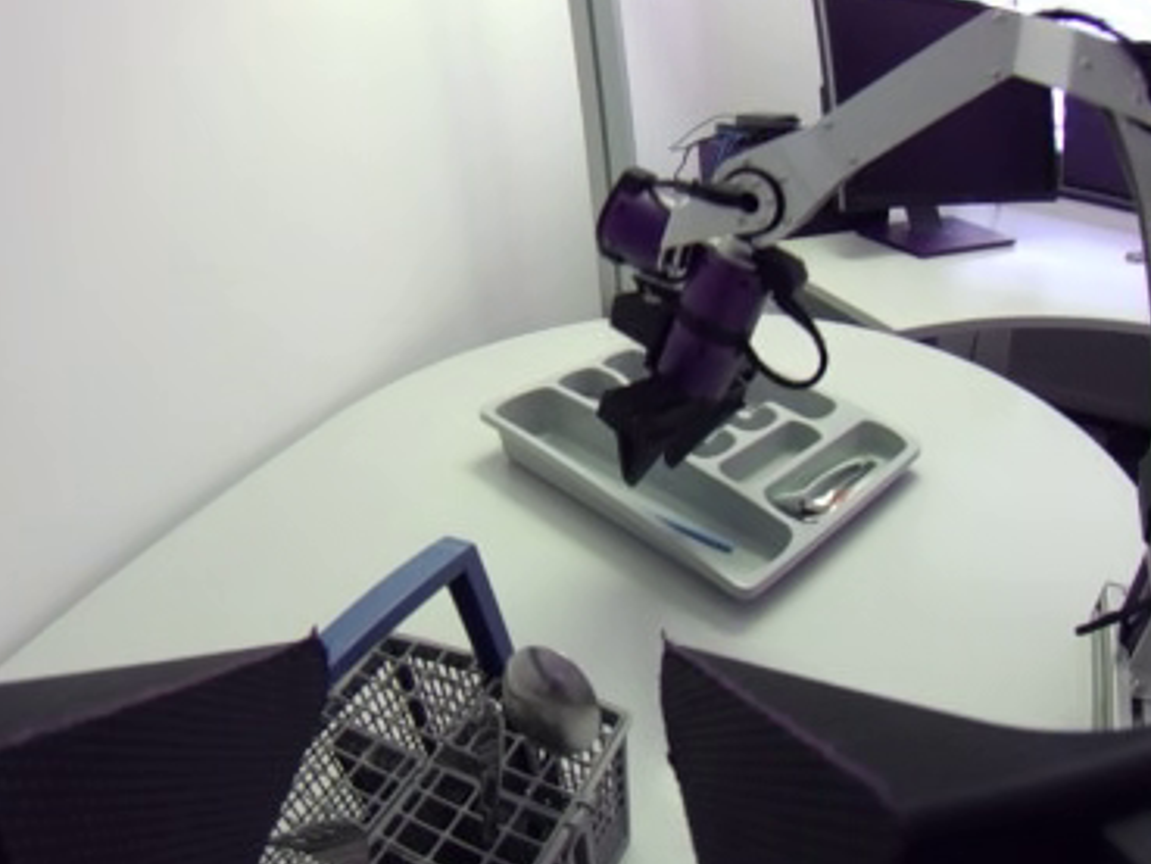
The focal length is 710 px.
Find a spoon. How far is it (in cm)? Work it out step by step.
Position in the image: (550, 694)
Endpoints: (506, 670), (600, 732)
Apparent size = sqrt((600 - 506)^2 + (732 - 670)^2) = 113 px
Physical size ≈ 4.1 cm
Depth = focal length * physical size / apparent size = 710 * 4.1 / 113 = 25.8 cm
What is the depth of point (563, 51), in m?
1.199
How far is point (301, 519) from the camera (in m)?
0.707
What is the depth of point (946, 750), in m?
0.044
